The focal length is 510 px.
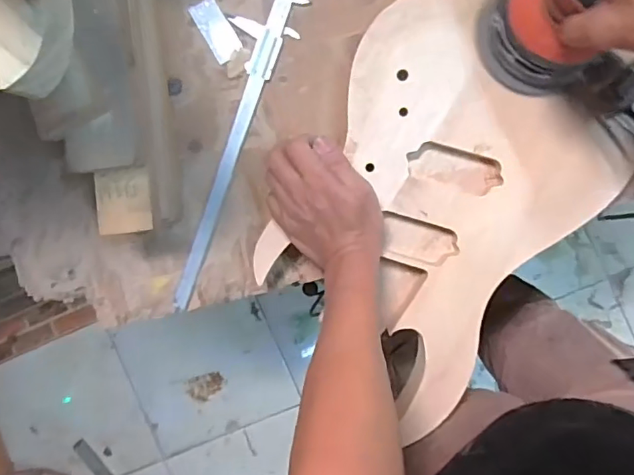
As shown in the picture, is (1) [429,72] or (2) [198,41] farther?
(2) [198,41]

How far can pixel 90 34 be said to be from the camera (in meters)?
0.44

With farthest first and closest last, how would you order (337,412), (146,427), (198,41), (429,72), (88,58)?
1. (146,427)
2. (198,41)
3. (429,72)
4. (88,58)
5. (337,412)

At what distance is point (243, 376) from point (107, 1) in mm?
1065

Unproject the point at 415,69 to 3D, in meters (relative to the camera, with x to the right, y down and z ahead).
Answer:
(0.099, -0.170, 0.504)

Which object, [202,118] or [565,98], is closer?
[565,98]

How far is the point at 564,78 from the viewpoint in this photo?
47.0 cm

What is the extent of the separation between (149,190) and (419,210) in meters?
0.27

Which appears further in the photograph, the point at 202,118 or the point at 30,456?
the point at 30,456

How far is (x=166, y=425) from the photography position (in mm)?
1370

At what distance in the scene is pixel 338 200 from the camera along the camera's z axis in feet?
1.56

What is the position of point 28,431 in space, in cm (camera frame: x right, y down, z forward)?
(-79.7, 53.0, 143.3)

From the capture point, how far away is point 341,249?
0.48 metres

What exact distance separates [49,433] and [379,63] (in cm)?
144.9

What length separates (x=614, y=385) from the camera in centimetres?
58.2

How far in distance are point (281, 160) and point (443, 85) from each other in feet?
0.59

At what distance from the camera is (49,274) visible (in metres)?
0.60

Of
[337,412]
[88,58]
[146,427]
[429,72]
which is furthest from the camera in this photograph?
[146,427]

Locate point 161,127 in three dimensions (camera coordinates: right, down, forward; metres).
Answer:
(-0.168, -0.120, 0.536)

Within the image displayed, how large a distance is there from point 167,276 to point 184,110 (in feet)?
0.64

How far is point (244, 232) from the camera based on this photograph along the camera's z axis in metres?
0.58

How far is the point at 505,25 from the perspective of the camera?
0.46m

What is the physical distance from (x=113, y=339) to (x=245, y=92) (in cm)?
101.9
